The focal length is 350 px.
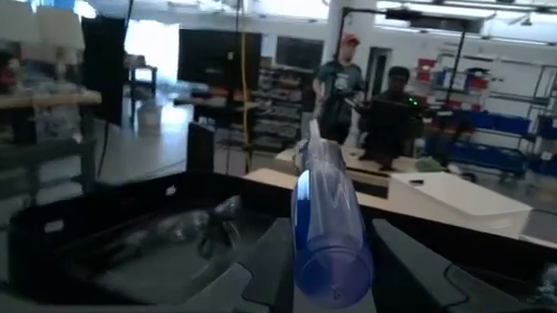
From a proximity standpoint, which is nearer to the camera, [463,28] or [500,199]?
[500,199]

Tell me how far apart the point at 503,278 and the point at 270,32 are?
5.620m

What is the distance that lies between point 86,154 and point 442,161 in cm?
239.6

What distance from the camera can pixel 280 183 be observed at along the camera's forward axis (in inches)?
63.88

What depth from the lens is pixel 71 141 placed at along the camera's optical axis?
7.571ft

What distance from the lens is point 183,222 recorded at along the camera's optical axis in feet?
0.914

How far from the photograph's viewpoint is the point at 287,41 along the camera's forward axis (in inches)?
215.58

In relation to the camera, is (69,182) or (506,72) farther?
(506,72)

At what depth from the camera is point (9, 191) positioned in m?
2.267

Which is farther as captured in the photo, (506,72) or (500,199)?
(506,72)

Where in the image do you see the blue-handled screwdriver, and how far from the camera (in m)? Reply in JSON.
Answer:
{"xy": [326, 229], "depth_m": 0.091}

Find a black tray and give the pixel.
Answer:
[112, 244]

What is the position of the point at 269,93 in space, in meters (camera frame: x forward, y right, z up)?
(5.484, -0.133, 0.981)

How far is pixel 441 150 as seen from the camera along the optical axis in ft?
8.179

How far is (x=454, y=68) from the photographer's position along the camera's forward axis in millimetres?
4760

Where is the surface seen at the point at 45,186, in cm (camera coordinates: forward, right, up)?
(250.5, -163.0, -21.4)

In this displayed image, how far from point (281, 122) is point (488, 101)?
2983 mm

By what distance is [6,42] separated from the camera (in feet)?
6.394
